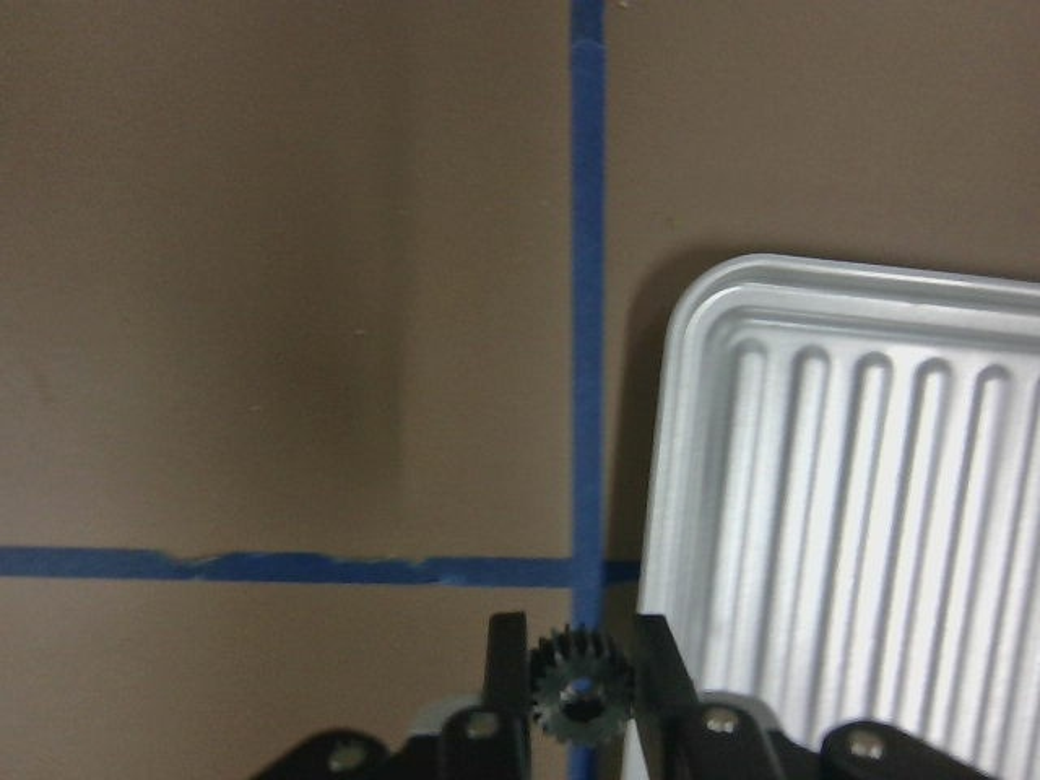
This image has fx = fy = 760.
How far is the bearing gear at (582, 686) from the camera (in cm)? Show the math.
Physical size ≈ 2.3 cm
Edges: (582, 628), (582, 745)
Size in the image = 745 - 628 = 117 px
Distance from the camera = focal length · physical size / size in the image = 760 · 2.3 / 117 = 14.9 cm
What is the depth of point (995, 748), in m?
0.26
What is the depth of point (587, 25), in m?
0.22
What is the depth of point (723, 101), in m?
0.23
